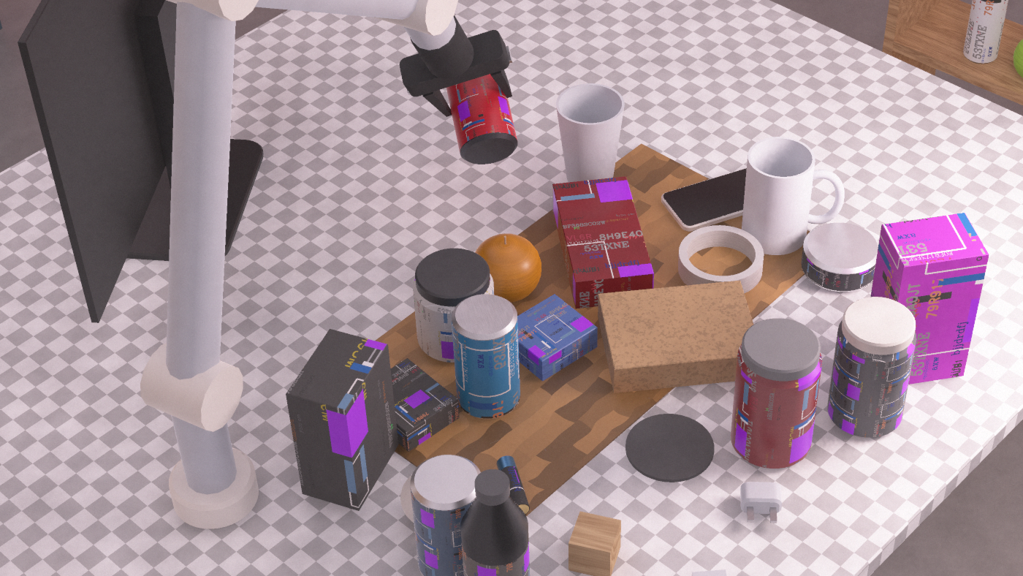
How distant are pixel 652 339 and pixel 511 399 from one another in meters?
0.165

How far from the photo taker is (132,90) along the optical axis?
6.187 feet

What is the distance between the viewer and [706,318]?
1855 millimetres

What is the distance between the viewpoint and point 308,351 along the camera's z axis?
1.890m

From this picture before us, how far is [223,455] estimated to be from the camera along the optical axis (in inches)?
66.03

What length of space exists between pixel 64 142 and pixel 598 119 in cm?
65.4

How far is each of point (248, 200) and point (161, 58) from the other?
236 millimetres

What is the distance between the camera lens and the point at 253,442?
1.794 metres

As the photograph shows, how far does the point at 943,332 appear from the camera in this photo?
5.850 ft

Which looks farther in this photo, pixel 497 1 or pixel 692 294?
pixel 497 1

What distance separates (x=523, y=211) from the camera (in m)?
2.050

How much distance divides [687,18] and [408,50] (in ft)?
1.224

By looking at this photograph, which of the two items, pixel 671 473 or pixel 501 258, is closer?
pixel 671 473

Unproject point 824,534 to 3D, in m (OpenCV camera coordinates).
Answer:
(0.301, 0.237, 1.686)

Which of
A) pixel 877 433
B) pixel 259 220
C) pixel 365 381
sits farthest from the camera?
pixel 259 220

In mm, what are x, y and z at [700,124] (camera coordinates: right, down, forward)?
(233, -202, 2162)

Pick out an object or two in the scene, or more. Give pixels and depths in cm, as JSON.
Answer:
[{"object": "jar", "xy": [776, 393], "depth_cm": 166.9}, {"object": "box", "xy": [673, 335], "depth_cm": 183.7}]

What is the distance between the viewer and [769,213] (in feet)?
6.364
